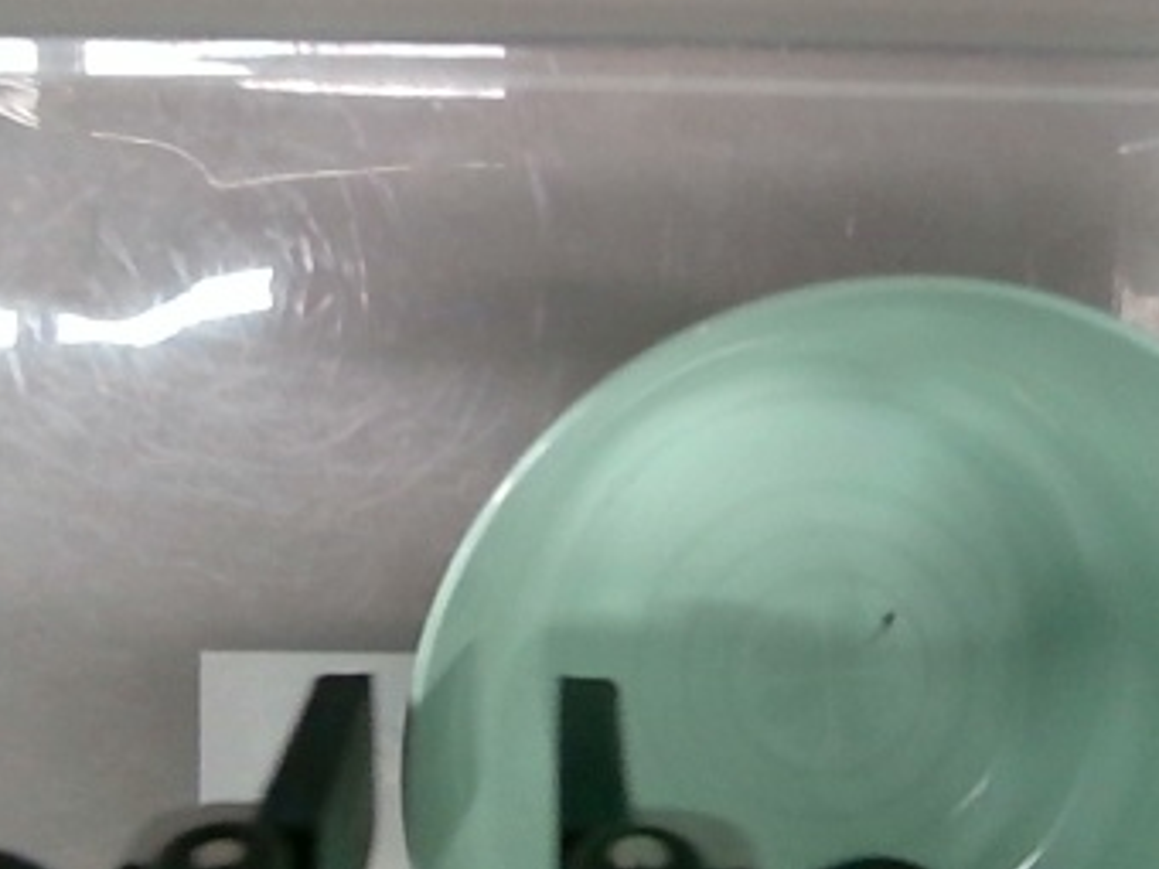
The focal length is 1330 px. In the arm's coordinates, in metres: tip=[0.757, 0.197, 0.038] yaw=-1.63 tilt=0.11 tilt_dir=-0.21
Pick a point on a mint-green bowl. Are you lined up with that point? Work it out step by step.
Mint-green bowl: at (945, 581)
Where the gripper would land: (459, 806)
Gap right in the image ≈ 0.073 m
Gap up in the image ≈ 0.020 m
Image right, in the arm's axes = (cos(yaw), sin(yaw)) = (cos(-1.63), sin(-1.63)) = (-0.059, -0.998)
Image up, in the arm's axes = (-sin(yaw), cos(yaw)) = (0.998, -0.059)
Move = gap right × image right + gap up × image up = 0.073 × (-0.059, -0.998) + 0.020 × (0.998, -0.059) = (0.016, -0.074) m
New position = tip + move = (0.757, 0.197) + (0.016, -0.074) = (0.773, 0.123) m
Distance to move = √(0.016² + (-0.074)²) = 0.076 m
Lined up (within 0.02 m)? 0.076 ≥ 0.02, so no
